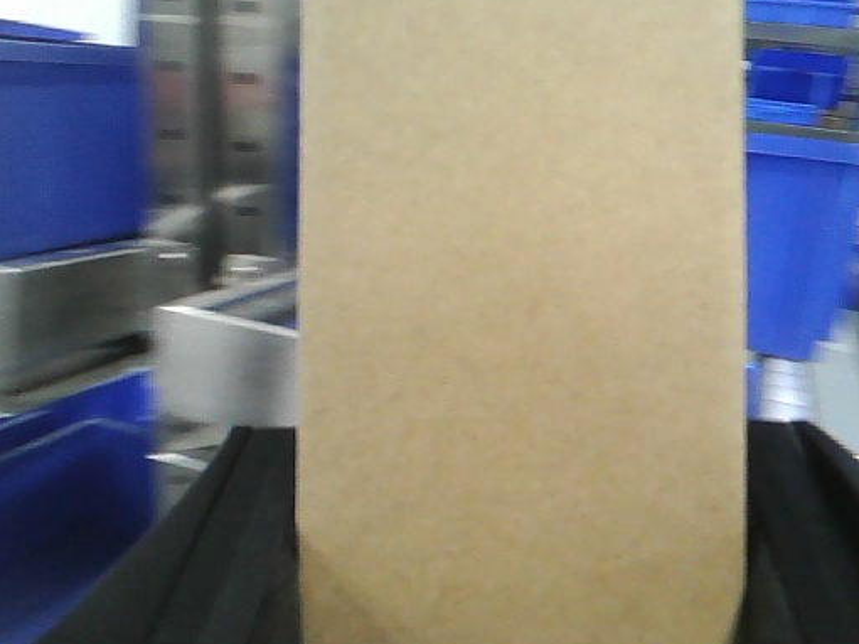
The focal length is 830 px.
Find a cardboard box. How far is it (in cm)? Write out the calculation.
Pixel: (526, 246)
Endpoints: (302, 278), (743, 278)
Size in the image = 743 − 302 = 441 px
True size ≈ 4.7 cm
Depth = focal length × true size / size in the image = 830 × 4.7 / 441 = 8.8 cm
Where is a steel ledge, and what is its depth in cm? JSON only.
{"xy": [73, 312], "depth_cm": 61.0}
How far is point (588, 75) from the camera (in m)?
0.088
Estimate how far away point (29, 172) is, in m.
0.593
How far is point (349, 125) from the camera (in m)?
0.089
